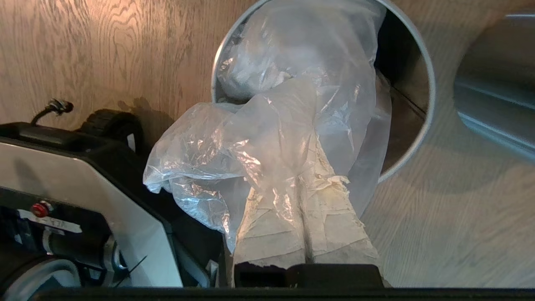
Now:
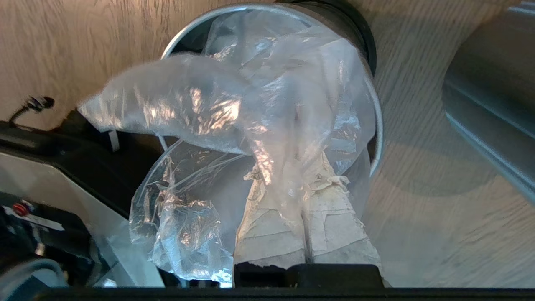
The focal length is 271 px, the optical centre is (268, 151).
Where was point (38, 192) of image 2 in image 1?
[61, 189]
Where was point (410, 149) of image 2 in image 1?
[424, 147]
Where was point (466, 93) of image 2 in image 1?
[478, 88]
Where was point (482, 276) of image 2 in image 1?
[499, 275]
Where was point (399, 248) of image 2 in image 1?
[415, 249]
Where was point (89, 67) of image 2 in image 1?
[108, 74]
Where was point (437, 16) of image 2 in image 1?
[446, 21]
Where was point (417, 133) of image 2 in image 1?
[430, 131]
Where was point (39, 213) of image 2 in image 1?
[56, 215]
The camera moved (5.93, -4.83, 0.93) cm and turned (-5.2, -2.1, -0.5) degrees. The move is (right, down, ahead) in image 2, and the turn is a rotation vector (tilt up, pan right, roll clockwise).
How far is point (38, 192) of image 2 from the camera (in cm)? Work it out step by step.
Match in image 1: (61, 189)
Lens distortion: small
With the camera's turn undone = (61, 189) rotated by (5.2, 2.1, 0.5) degrees = (78, 162)
Disparity in x = 78 - 38 = 40 px
Pixels from centre = 78 - 268 = -190 px
Depth = (focal length * move right - pixels from centre * move ahead) / disparity = (271 * 5.93 - (-190) * 0.93) / 40 = (1607.03 - (-176.7)) / 40 = 1783.73 / 40 = 44.6 cm
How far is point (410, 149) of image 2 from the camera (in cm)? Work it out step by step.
Match in image 1: (424, 147)
Lens distortion: small
With the camera's turn undone = (424, 147) rotated by (5.2, 2.1, 0.5) degrees = (439, 123)
Disparity in x = 439 - 410 = 29 px
Pixels from centre = 439 - 268 = 171 px
Depth = (focal length * move right - pixels from centre * move ahead) / disparity = (271 * 5.93 - 171 * 0.93) / 29 = (1607.03 - 159.03) / 29 = 1448 / 29 = 49.9 cm
